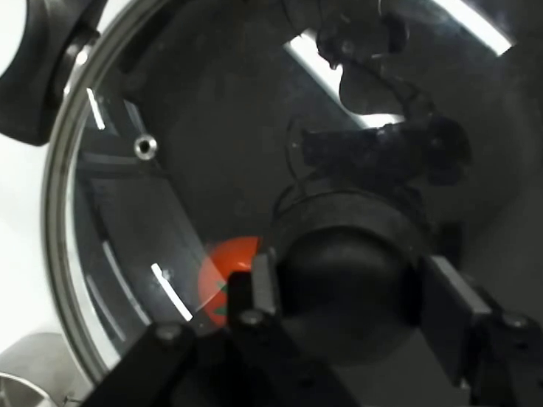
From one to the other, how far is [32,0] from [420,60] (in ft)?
0.50

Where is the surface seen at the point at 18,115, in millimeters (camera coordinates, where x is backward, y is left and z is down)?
(-223, 105, -37)

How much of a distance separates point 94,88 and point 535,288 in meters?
0.19

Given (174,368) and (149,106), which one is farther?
(149,106)

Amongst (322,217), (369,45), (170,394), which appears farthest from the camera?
(369,45)

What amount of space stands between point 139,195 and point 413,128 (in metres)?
0.11

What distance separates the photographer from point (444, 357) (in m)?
0.15

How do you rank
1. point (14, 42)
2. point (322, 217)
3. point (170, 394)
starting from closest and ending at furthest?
point (170, 394), point (322, 217), point (14, 42)

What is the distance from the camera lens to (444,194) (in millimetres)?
211

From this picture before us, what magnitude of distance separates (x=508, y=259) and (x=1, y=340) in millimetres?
348

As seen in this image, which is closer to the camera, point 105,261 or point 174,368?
point 174,368

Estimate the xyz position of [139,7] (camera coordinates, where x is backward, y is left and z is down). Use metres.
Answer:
(-0.205, 0.050, -0.074)

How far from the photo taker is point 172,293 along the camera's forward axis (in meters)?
0.22

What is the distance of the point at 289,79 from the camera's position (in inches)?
8.23

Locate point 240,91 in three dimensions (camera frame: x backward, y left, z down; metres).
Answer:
(-0.212, 0.012, -0.044)

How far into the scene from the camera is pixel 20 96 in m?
0.22

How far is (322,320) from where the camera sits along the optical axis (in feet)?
0.55

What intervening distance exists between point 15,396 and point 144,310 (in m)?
0.23

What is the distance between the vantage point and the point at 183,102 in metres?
0.21

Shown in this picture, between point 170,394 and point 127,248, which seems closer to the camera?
point 170,394

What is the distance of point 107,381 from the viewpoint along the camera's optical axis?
10.1 cm

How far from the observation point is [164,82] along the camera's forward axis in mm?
214
